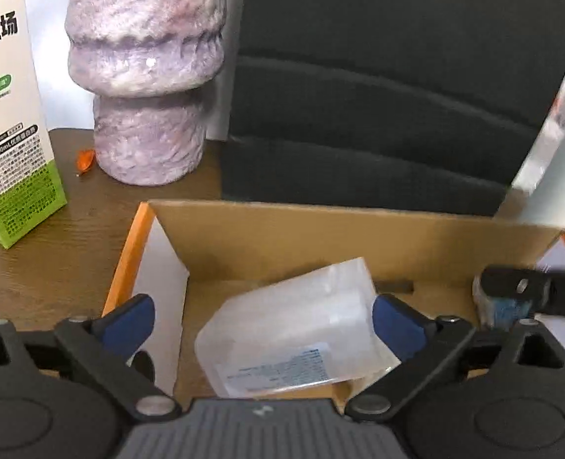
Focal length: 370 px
pixel (183, 141)/pixel (13, 182) farther from lens	pixel (183, 141)
pixel (2, 29) depth estimate	150 mm
foreground pick, pixel (132, 173) vs pixel (200, 9)	pixel (200, 9)
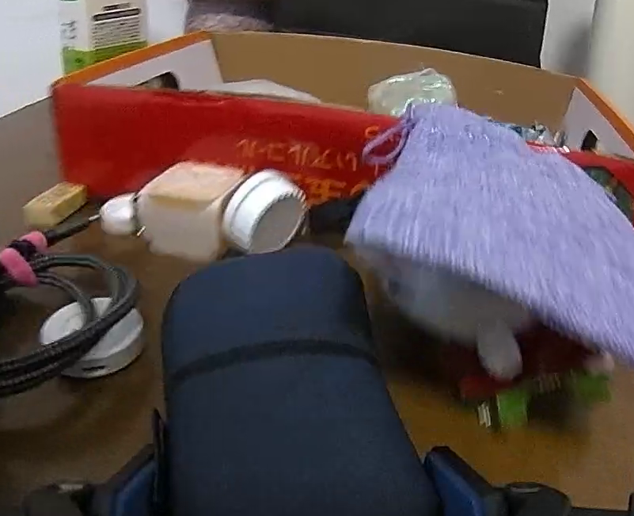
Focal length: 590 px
pixel (237, 204)/pixel (285, 503) farther from lens	pixel (237, 204)
pixel (512, 421) depth estimate	180 mm
foreground pick, pixel (306, 484) vs pixel (596, 111)	pixel (306, 484)
